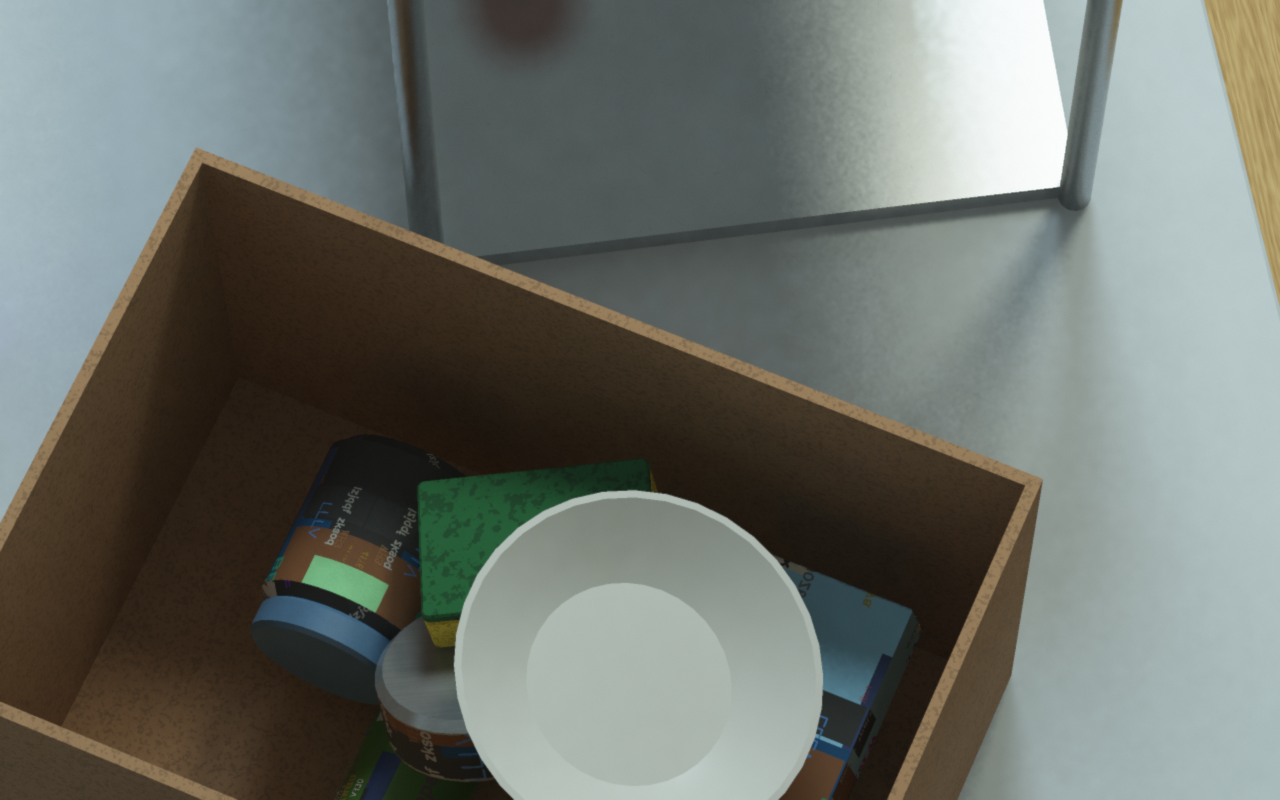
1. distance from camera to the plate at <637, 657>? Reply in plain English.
About 2.26m from the camera.
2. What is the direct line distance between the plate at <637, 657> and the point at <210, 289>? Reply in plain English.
Best guess: 0.27m.
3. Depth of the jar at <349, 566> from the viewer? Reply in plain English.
Estimated at 2.33m.
